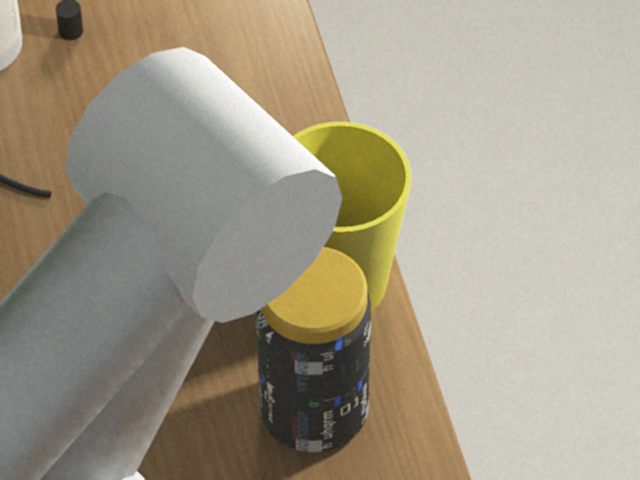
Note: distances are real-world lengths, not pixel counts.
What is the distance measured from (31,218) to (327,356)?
29.2 cm

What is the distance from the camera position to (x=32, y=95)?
1726 millimetres

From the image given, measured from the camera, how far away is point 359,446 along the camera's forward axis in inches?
61.11

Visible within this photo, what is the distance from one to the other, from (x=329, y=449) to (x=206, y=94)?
1.319 ft

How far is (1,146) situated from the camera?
1698 mm

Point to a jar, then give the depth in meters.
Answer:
(316, 356), 1.460 meters

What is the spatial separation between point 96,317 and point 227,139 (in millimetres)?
105

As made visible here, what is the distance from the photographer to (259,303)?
122.7 cm

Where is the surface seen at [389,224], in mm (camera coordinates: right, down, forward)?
(43, -9, 1530)

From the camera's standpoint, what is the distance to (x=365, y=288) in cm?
146.4

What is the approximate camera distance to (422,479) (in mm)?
1538

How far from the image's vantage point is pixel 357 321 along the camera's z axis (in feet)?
4.788

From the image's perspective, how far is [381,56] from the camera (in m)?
2.647

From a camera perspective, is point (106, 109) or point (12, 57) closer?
point (106, 109)

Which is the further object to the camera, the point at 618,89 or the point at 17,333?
the point at 618,89

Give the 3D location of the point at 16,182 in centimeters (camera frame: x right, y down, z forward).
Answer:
(-20.3, -3.9, 167.3)

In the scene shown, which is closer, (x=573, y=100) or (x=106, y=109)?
(x=106, y=109)

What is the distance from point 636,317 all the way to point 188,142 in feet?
4.340
